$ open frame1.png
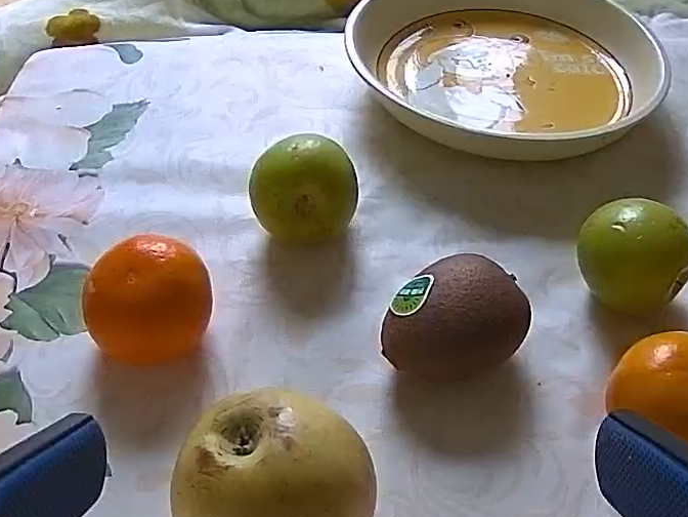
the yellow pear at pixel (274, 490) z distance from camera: 22.3 centimeters
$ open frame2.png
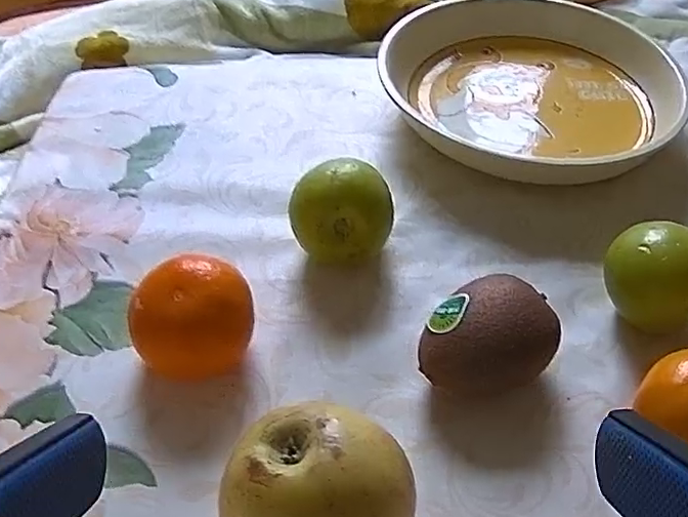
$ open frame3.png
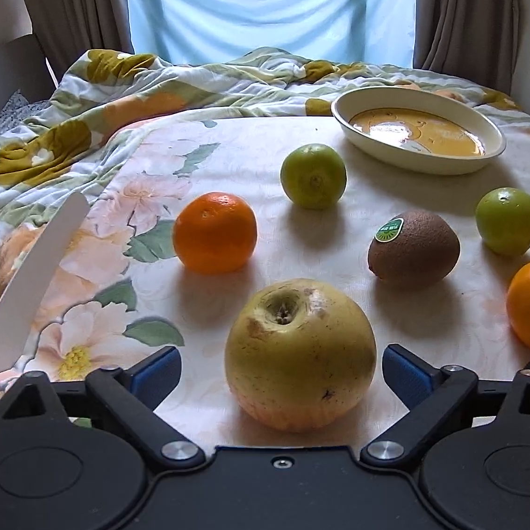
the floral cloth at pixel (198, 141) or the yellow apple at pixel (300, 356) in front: the yellow apple
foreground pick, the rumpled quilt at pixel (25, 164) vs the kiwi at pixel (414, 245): the kiwi
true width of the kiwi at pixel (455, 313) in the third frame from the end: 5.8 centimeters
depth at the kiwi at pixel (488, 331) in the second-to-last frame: 30.6 centimeters
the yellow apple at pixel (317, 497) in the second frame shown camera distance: 23.4 centimeters
